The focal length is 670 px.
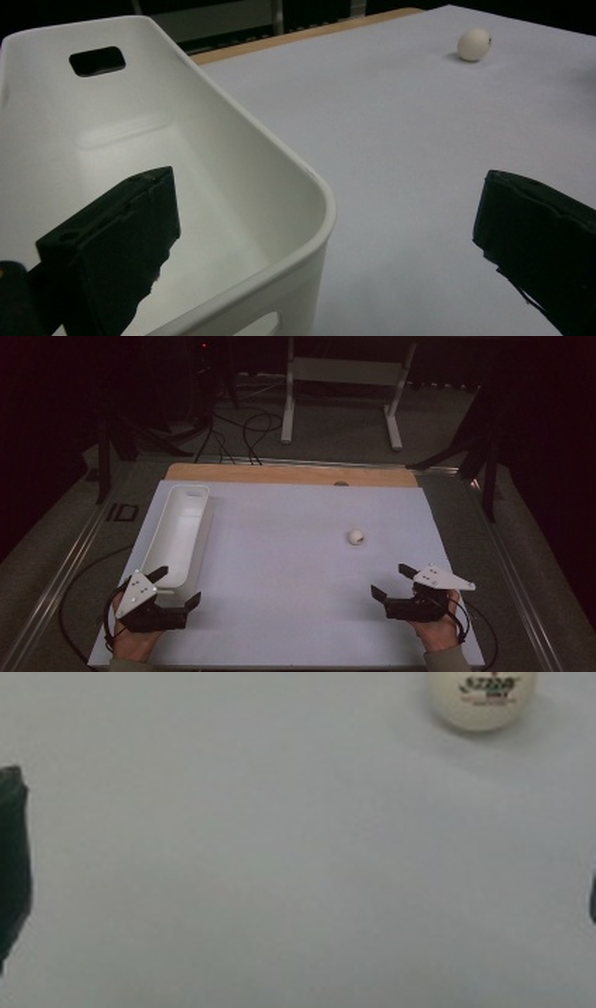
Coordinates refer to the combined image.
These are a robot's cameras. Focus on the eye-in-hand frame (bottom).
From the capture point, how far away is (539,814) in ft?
0.796

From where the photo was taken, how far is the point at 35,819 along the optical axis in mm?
239

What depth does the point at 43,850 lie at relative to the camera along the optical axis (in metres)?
0.230

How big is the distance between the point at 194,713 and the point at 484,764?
118mm

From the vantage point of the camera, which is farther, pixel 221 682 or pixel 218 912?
pixel 221 682

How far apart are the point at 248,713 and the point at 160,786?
52 millimetres

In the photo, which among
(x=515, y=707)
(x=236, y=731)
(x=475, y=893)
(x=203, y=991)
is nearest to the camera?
(x=203, y=991)

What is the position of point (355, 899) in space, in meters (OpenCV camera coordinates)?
(0.018, 0.019, 0.220)

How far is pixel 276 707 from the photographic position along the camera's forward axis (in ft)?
0.913

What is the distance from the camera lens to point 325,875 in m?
0.226

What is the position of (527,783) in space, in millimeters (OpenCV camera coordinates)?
(84, -21, 252)

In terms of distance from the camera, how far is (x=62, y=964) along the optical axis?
204mm

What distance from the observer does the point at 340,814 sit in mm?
242

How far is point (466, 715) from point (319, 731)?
0.057m

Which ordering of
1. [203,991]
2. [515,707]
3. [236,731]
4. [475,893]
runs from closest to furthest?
[203,991], [475,893], [515,707], [236,731]

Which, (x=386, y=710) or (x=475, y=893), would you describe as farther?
(x=386, y=710)

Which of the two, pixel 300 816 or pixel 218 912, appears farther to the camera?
pixel 300 816

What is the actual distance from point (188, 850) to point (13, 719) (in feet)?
0.357

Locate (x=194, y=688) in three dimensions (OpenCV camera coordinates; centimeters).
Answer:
(-4.6, -6.7, 28.6)

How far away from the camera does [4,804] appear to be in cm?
8.0

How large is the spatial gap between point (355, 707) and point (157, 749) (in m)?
0.085

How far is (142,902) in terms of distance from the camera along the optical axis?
0.218 metres
